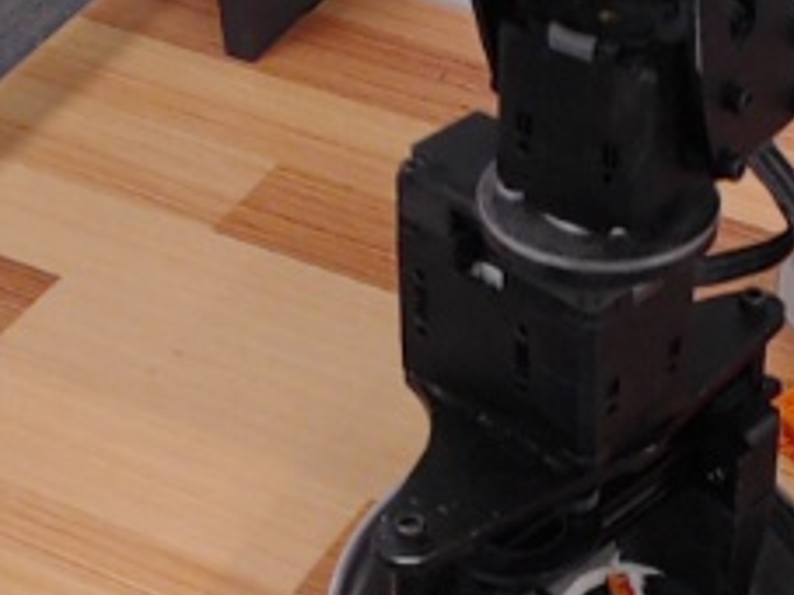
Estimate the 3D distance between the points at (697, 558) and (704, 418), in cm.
3.1
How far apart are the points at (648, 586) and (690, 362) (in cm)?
7.5
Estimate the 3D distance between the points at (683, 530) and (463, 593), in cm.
7.1
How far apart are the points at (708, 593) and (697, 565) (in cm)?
0.6
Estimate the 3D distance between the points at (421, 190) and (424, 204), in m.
0.003
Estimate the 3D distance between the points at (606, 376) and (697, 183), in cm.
3.5
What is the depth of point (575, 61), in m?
0.327
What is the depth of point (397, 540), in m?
0.348
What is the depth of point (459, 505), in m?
0.356
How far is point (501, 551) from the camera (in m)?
0.363
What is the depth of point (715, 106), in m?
0.326
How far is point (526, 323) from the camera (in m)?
0.358
